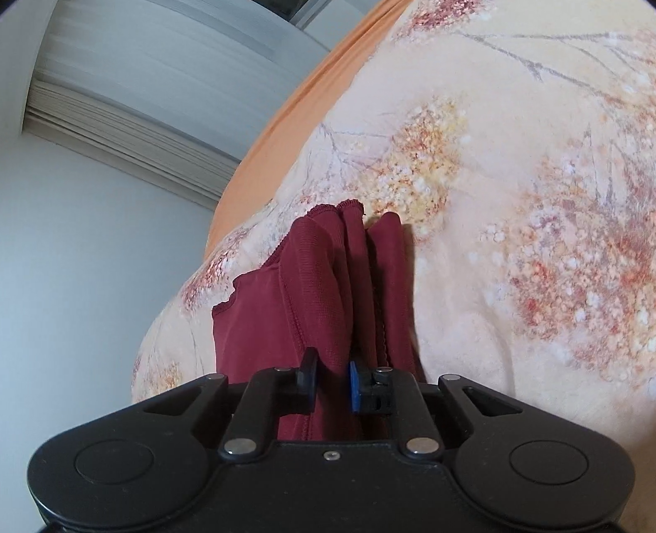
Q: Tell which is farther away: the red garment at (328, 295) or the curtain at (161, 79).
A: That would be the curtain.
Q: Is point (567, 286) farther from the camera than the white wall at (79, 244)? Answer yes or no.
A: No
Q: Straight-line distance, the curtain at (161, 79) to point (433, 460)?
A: Estimated: 2475 millimetres.
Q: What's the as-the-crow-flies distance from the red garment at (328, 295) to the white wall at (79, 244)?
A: Roughly 2139 millimetres in a straight line.
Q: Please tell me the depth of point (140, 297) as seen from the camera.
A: 1692 millimetres from the camera.
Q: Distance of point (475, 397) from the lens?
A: Depth: 78 millimetres.
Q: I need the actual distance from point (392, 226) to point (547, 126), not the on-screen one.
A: 118 millimetres
